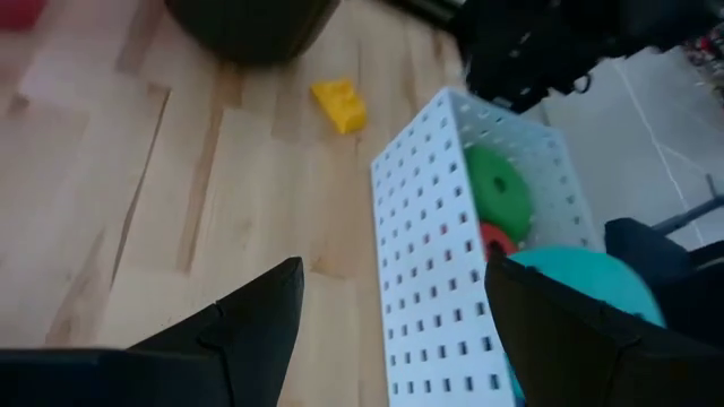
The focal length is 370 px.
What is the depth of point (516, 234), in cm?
32.9
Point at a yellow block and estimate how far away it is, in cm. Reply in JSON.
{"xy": [343, 105], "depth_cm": 37.2}
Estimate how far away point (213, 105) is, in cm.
32.0
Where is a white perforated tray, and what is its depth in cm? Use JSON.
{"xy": [444, 349], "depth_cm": 24.4}
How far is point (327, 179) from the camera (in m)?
0.347
